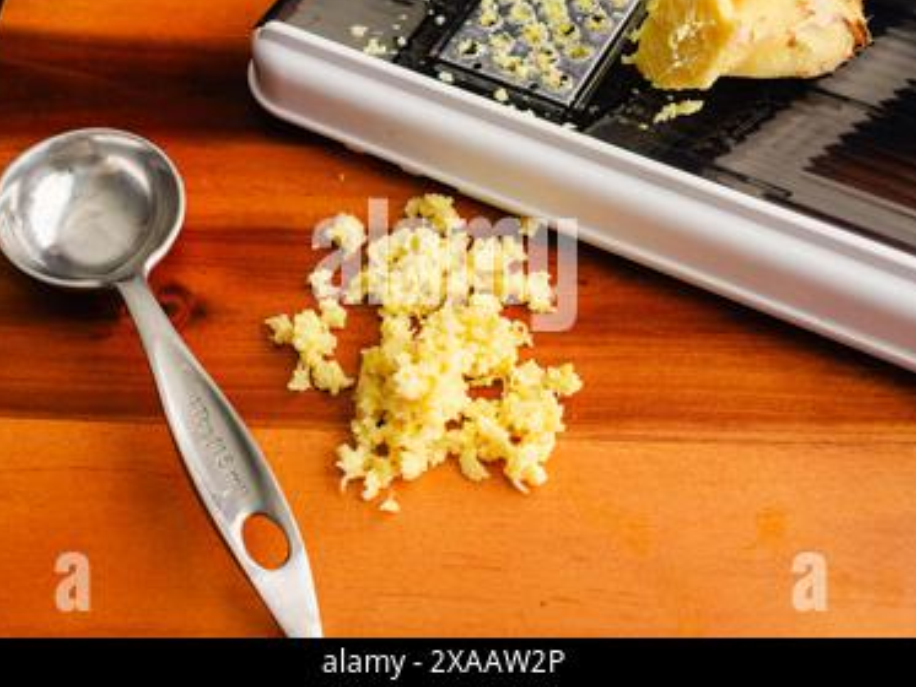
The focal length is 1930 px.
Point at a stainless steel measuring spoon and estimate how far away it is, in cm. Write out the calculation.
Pixel: (119, 246)
Endpoints: (50, 138), (320, 634)
Span in pixels = √((320 - 50)² + (634 - 138)²) = 565 px
True span ≈ 12.5 cm
Distance from the camera = focal length · true span / span in pixels = 1930 · 12.5 / 565 = 42.7 cm
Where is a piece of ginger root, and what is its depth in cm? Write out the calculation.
Pixel: (745, 25)
Endpoints: (639, 30), (865, 23)
Span in pixels = √((865 - 639)² + (30 - 23)²) = 226 px
True span ≈ 4.9 cm
Distance from the camera = focal length · true span / span in pixels = 1930 · 4.9 / 226 = 41.8 cm
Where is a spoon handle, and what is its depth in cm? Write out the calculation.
Pixel: (224, 464)
Endpoints: (131, 280), (313, 636)
Span in pixels = √((313 - 131)² + (636 - 280)²) = 400 px
True span ≈ 8.1 cm
Distance from the camera = focal length · true span / span in pixels = 1930 · 8.1 / 400 = 39.1 cm
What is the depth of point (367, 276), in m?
0.42
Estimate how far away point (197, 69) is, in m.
0.46
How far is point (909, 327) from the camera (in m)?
0.40
